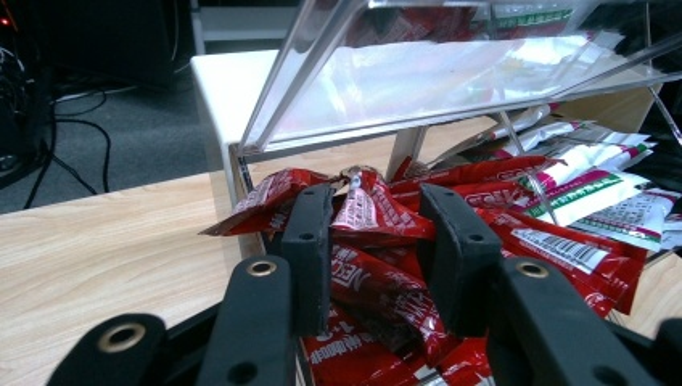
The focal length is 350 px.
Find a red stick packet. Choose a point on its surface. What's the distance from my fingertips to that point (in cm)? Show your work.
Where the fingertips would meet: at (370, 216), depth ≈ 11.4 cm
Red stick packet: at (375, 222), depth ≈ 8.9 cm
Forward = object depth - fingertip depth = 8.9 - 11.4 = -2.5 cm
Right of the fingertips ≈ -0.1 cm
Down from the fingertips ≈ 0.0 cm
Straight-line distance = √(forward² + right² + down²) = √((-2.5)² + (-0.1)² + 0.0²) = 2.5 cm
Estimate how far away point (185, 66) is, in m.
1.804
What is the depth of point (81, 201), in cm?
38.8
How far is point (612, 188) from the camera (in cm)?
17.5
